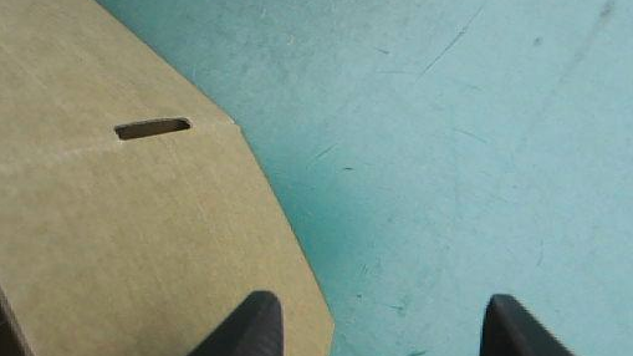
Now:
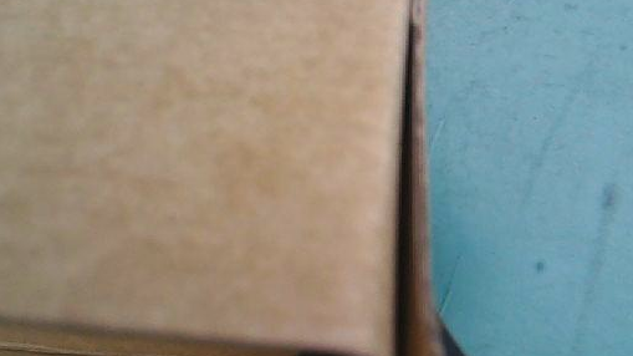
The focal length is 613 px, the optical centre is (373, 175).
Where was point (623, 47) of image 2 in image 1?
out of view
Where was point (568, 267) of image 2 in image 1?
[558, 51]
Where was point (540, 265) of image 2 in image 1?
[537, 42]
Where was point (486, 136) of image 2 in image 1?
out of view
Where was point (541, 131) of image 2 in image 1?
out of view
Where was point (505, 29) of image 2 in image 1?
out of view
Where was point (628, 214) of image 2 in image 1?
[615, 29]
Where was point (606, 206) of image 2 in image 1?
[602, 15]
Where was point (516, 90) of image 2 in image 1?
out of view
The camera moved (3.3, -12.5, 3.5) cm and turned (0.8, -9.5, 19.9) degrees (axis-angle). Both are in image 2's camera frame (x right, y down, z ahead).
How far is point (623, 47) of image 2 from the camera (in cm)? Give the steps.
Match in image 1: out of view, so can't triangulate
Estimated depth ≈ 24.3 cm
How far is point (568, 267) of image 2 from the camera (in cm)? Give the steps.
Match in image 1: (558, 51)
Lens distortion: small
Without the rotation = (558, 51) rotated by (-0.8, 9.5, -19.9) degrees = (616, -24)
Shift in y = -24 - 267 = -291 px
Pixels from centre = -24 - 175 = -199 px
Depth = (focal length * move down - pixels from centre * move ahead) / shift = (613 * (-12.5) - (-199) * 3.5) / (-291) = (-7662.5 - (-696.5)) / (-291) = -6966 / (-291) = 23.9 cm
